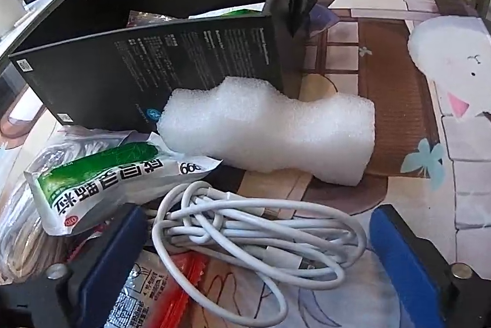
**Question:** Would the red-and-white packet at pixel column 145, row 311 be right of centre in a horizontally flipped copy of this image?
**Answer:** yes

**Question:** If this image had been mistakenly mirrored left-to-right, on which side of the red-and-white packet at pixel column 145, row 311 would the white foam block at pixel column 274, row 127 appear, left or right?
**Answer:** left

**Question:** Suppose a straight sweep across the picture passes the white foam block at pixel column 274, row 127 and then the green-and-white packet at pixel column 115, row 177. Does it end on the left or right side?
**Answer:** left

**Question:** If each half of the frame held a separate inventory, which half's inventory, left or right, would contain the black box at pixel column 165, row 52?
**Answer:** left

